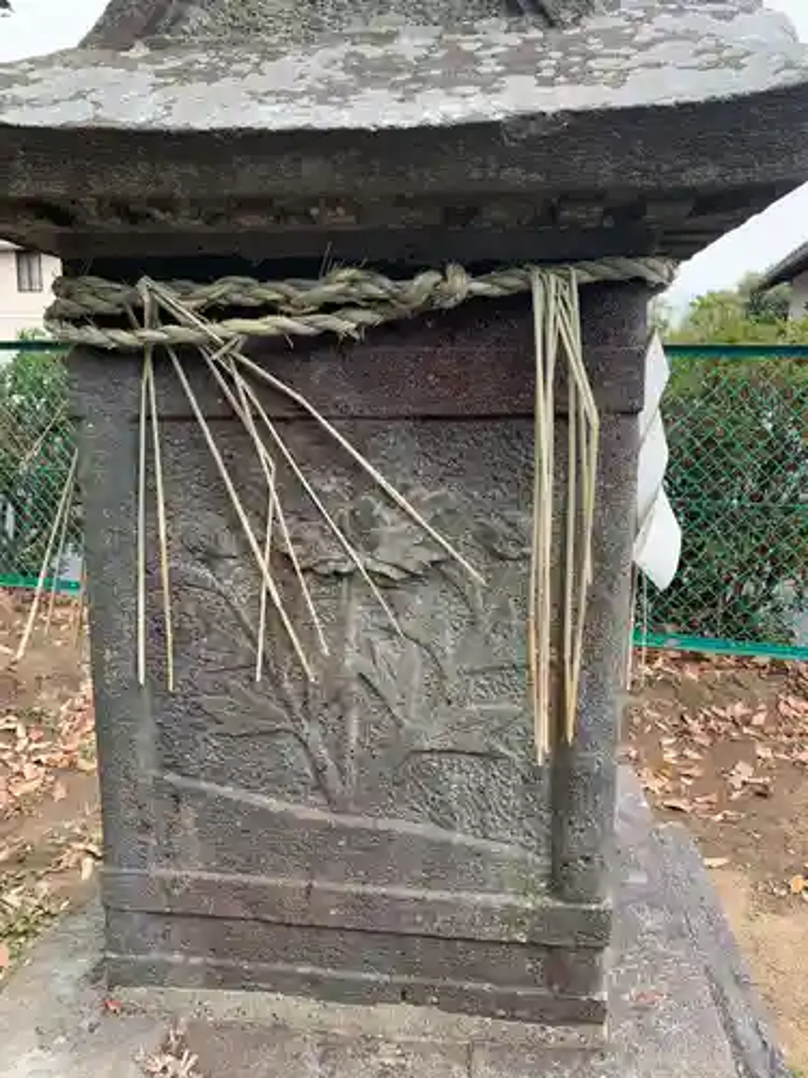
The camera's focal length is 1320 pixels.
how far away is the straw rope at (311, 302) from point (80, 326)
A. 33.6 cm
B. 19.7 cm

B

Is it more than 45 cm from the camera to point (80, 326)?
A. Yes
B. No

A

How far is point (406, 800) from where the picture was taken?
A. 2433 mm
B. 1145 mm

B

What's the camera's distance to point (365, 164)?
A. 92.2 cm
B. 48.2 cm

A

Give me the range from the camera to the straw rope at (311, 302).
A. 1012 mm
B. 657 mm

A

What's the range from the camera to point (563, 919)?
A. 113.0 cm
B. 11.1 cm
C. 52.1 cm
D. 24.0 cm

A

